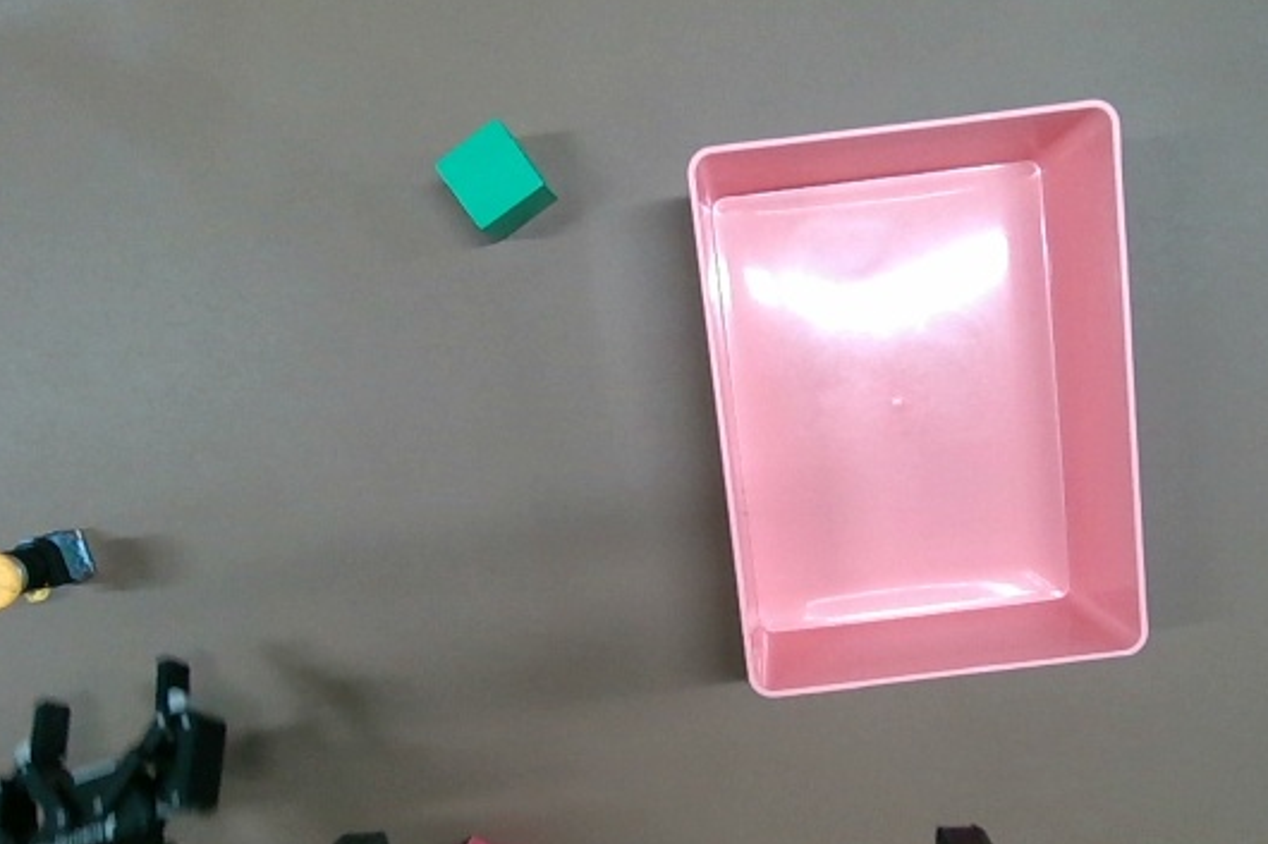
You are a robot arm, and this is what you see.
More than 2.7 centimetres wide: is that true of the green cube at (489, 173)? yes
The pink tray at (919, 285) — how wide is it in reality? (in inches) 10.1 inches
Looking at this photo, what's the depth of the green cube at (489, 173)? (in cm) 56.0 centimetres
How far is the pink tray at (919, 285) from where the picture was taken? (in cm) 61.8 centimetres
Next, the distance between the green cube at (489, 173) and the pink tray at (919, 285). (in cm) 28.5 centimetres
